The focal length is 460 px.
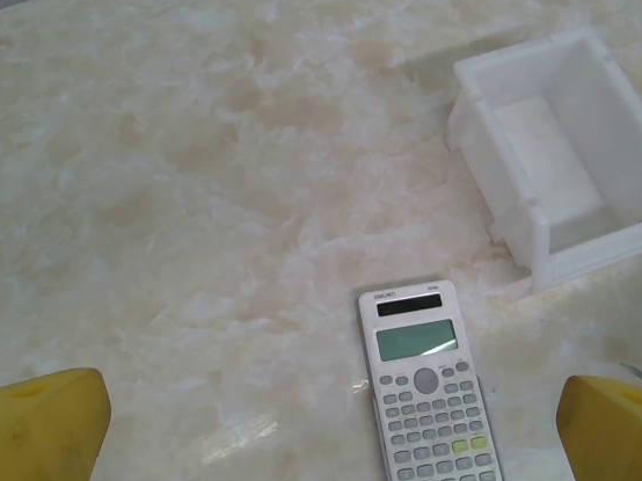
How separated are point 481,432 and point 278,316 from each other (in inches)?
6.86

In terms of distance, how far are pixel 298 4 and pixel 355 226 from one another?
24.9 cm

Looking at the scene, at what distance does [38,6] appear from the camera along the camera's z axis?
1.548ft

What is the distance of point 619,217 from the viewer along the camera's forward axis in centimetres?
38.2

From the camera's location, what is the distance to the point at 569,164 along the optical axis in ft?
1.32

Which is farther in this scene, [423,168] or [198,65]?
[198,65]

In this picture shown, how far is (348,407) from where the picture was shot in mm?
350

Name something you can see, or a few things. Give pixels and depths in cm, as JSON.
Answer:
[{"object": "bin", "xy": [593, 255], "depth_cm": 34.0}, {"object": "calculator", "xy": [430, 400], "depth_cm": 33.7}]

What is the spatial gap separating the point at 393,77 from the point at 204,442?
359 mm

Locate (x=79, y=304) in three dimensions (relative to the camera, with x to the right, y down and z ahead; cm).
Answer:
(-19.9, 5.3, 37.9)

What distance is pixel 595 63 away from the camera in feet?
1.15

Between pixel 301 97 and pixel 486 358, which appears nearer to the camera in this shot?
pixel 486 358

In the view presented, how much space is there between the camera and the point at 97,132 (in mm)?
426

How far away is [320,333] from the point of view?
0.37m

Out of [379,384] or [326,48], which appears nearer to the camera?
[379,384]

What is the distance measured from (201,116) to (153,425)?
269 mm

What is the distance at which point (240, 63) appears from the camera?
17.48 inches

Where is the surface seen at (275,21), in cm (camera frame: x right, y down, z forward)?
(-4.7, -22.3, 45.8)
